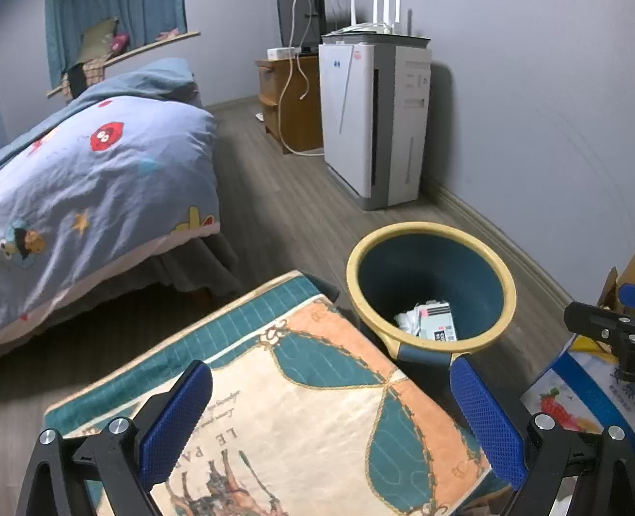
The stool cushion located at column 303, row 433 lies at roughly 11.3 inches from the camera.
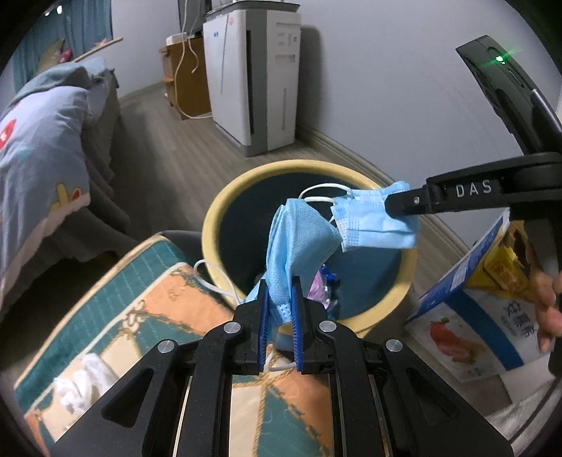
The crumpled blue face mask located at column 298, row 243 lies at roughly 4.7 inches from the camera.
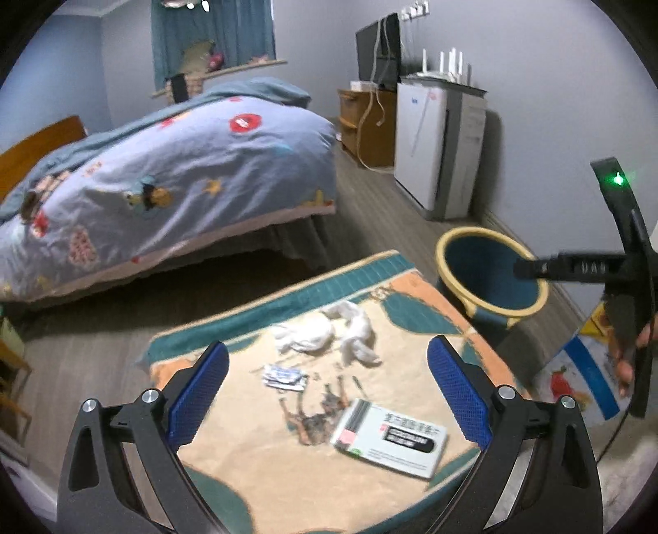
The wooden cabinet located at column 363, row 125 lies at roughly 50.2 inches from the camera.
